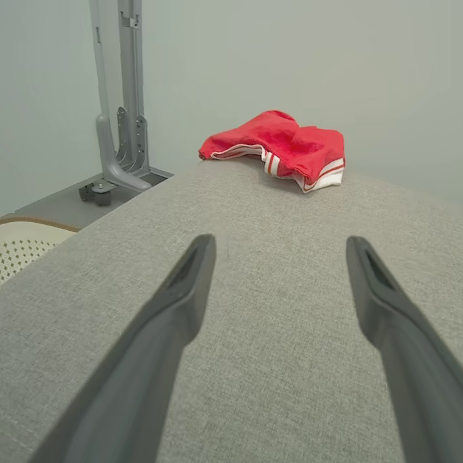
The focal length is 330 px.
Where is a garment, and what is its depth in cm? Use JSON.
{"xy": [298, 150], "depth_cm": 46.5}
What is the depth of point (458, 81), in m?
0.663
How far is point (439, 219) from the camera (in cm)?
41.0
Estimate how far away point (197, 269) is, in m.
0.088
